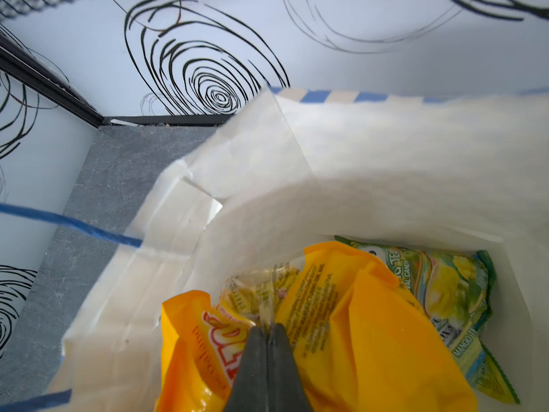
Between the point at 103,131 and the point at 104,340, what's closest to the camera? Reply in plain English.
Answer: Depth-wise, of the point at 103,131 and the point at 104,340, the nearer is the point at 104,340.
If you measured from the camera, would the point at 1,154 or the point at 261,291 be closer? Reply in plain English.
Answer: Between the point at 261,291 and the point at 1,154, the nearer to the camera turns out to be the point at 261,291.
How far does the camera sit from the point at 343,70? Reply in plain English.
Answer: The camera sees the point at 343,70 at a depth of 0.333 metres.
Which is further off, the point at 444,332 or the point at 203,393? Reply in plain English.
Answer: Of the point at 444,332 and the point at 203,393, the camera is farther from the point at 444,332.
